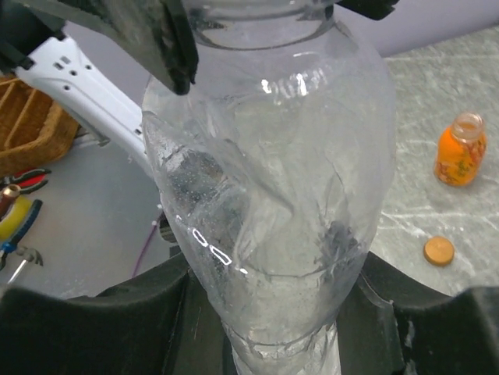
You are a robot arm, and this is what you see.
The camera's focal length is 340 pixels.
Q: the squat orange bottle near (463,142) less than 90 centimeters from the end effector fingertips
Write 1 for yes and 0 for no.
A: 1
